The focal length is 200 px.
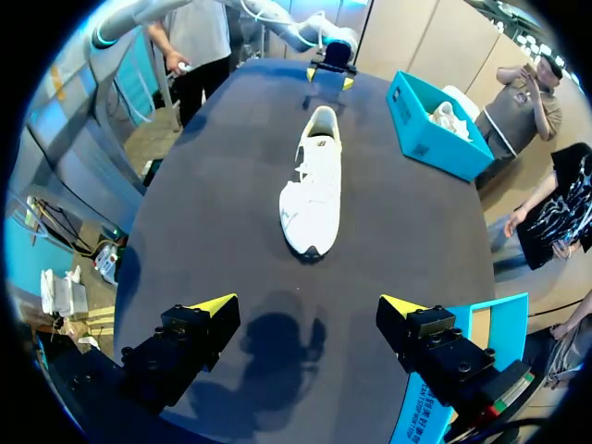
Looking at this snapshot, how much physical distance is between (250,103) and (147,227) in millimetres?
459

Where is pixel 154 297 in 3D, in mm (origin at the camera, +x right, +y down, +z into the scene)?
(-300, 135, 270)

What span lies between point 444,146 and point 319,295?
0.494 m

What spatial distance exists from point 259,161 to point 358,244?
277mm

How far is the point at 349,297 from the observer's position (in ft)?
1.060

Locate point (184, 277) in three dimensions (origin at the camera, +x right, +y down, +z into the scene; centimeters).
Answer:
(-22.9, 9.3, 29.7)

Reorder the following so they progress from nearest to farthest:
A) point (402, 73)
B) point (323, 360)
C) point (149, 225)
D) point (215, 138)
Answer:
point (323, 360) < point (149, 225) < point (215, 138) < point (402, 73)

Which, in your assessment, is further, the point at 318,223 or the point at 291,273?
the point at 291,273

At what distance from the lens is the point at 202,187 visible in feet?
1.213

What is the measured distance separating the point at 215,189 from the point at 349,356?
16.41 inches

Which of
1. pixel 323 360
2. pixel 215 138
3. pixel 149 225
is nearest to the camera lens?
pixel 323 360

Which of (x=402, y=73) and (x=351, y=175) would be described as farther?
(x=402, y=73)

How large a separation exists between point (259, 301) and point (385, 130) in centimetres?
56.6

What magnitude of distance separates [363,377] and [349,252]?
0.805 ft

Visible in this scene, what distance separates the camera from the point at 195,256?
0.315m

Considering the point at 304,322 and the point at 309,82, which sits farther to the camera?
the point at 309,82

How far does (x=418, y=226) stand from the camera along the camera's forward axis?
0.397m

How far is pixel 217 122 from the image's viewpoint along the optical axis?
451 millimetres

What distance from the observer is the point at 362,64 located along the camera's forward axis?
1.395m

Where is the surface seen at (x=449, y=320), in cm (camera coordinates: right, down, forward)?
(6.1, 4.1, 6.2)

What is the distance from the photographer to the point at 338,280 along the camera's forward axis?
0.332 m

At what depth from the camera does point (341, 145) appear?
0.458 meters

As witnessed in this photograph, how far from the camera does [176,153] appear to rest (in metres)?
0.398
